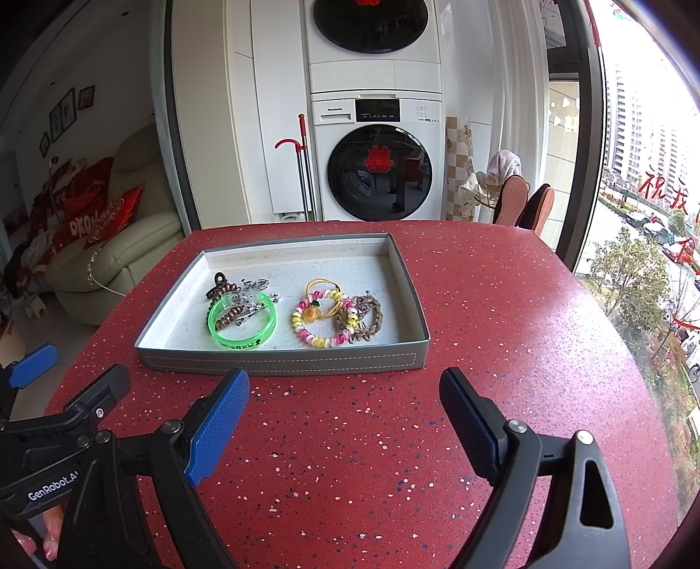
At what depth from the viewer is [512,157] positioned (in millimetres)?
772

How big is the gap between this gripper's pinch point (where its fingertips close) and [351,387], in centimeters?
9.8

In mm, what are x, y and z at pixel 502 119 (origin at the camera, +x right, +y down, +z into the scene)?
(704, -794, 835)

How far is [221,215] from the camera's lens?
1046 millimetres

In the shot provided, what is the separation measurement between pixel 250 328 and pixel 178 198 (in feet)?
3.546

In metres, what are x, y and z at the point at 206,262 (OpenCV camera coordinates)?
(-0.214, -0.058, 0.384)

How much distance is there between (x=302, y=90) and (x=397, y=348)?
4.103 ft

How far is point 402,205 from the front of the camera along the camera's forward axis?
4.016 ft

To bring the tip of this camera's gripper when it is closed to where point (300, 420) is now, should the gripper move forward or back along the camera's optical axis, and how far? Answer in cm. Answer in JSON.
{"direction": "forward", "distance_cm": 6.7}

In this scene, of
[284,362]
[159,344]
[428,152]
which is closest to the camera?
[284,362]

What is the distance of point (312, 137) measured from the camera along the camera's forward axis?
1.078 m

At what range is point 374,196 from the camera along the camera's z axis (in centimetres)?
121.5

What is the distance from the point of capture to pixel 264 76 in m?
0.895

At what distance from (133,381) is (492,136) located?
147.3 centimetres

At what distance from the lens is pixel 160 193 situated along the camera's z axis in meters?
1.097

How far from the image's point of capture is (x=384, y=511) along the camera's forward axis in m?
0.135

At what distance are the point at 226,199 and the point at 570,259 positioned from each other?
1.451 metres

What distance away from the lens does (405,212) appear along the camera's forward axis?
1249mm

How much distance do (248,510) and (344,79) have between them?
133.1 cm

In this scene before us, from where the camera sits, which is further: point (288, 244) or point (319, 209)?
point (319, 209)

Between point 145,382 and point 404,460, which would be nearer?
point 404,460

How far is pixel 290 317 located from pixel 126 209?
140.8 centimetres

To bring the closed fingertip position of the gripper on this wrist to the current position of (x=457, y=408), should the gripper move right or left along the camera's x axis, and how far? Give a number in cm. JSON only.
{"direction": "right", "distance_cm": 4.1}

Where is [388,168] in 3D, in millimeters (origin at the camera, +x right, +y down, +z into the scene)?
(211, -597, 1121)

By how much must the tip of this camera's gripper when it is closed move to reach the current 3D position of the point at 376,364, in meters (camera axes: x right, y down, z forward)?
(0.027, 0.018, 0.092)

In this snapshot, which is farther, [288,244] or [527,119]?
[527,119]

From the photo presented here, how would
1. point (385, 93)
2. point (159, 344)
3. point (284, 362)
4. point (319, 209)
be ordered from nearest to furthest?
point (284, 362) < point (159, 344) < point (385, 93) < point (319, 209)
